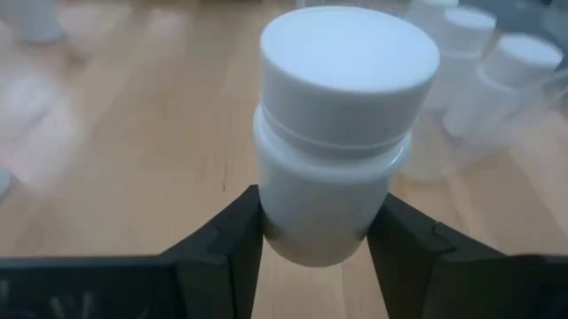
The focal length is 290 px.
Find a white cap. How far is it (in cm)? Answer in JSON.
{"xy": [351, 60], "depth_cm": 5.1}
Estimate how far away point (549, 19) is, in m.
0.365
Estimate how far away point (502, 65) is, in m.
0.183
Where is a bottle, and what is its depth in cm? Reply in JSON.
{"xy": [524, 60], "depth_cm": 17.6}
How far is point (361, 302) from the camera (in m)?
0.146
